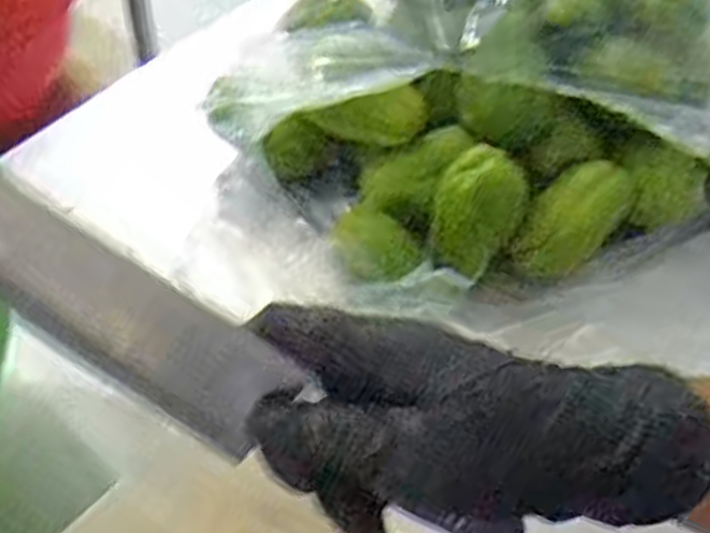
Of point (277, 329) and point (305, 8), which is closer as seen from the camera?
point (277, 329)

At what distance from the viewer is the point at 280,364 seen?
0.292 m

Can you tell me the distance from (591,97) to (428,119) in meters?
0.114

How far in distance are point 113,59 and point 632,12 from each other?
1468 mm

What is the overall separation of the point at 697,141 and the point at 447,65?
16.7cm

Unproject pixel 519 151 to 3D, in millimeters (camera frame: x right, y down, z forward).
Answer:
(121, -85, 694)

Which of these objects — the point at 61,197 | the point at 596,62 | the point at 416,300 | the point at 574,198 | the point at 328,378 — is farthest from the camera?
the point at 61,197

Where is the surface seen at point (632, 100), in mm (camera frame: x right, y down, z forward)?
(178, -107, 616)

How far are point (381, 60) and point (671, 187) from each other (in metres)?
0.225

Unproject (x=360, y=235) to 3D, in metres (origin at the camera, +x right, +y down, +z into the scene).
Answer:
(0.003, -0.020, 0.608)

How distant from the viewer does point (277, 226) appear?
60.1cm

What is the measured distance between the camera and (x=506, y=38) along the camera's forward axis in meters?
0.649

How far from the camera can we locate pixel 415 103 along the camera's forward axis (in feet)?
2.187

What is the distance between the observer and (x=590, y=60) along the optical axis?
0.637m

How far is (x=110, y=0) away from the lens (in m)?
1.833

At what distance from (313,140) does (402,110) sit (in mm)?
70

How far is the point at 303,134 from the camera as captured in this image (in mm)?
685

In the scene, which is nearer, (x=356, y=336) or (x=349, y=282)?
(x=356, y=336)

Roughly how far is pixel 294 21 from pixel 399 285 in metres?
0.269

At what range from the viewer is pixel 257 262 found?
1.983 feet

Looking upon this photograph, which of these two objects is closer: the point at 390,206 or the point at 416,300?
the point at 416,300

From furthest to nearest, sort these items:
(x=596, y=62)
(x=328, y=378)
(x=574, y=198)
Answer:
(x=574, y=198), (x=596, y=62), (x=328, y=378)

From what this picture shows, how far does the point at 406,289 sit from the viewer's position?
1.891ft
